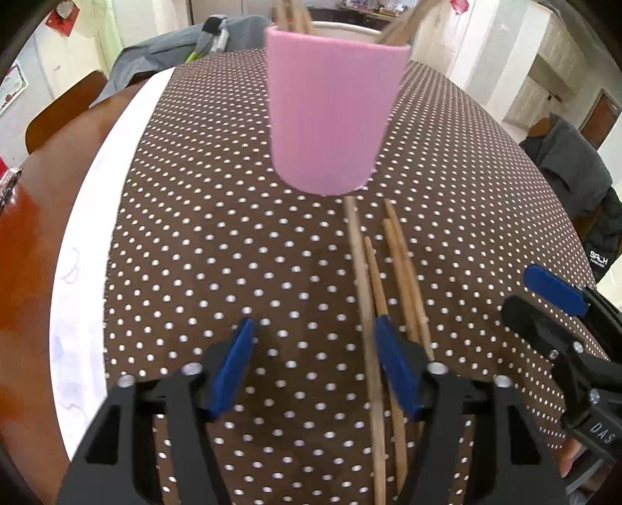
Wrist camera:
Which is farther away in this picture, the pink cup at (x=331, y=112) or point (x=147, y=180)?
Point (x=147, y=180)
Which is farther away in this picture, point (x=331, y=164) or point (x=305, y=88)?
Point (x=331, y=164)
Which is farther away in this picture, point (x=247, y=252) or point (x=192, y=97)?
Point (x=192, y=97)
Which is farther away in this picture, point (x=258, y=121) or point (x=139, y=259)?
Point (x=258, y=121)
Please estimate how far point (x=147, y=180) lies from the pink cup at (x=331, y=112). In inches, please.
Approx. 5.8 inches
